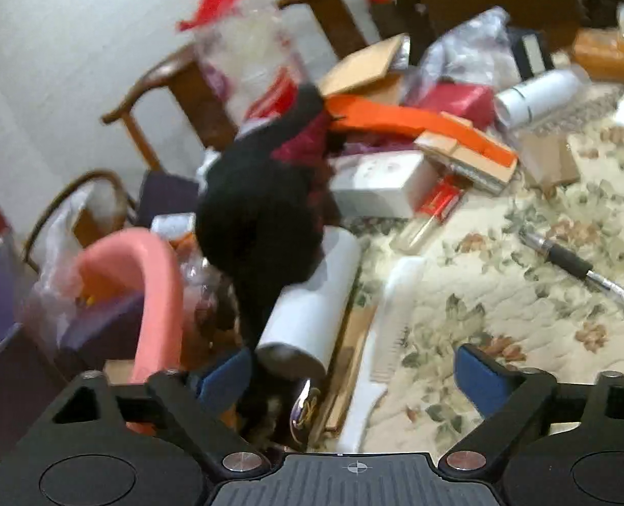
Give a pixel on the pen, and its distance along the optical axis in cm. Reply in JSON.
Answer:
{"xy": [574, 266], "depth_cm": 17.7}

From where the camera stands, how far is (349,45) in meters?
1.056

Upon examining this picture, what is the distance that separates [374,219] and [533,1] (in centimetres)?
81.7

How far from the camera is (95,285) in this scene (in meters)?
0.293

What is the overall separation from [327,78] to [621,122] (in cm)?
30.0

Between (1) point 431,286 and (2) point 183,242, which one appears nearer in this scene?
(1) point 431,286

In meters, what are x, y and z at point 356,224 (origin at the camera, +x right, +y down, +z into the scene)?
(0.036, -0.024, 0.315)

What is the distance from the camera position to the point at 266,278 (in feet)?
0.756

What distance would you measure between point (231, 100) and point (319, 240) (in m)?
0.316

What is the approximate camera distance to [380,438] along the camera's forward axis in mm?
175

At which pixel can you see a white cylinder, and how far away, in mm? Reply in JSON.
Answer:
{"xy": [314, 312], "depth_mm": 212}

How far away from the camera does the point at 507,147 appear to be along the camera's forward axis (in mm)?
269

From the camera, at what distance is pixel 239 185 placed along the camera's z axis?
0.216m

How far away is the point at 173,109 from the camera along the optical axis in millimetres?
1205

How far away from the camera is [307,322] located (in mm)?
207

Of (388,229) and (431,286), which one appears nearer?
(431,286)

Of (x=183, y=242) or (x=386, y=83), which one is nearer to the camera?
(x=183, y=242)

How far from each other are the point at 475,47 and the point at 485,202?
184 millimetres

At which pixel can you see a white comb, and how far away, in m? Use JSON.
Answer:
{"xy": [390, 317], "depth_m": 0.229}

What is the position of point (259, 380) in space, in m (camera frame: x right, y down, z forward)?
(-0.030, 0.070, 0.202)
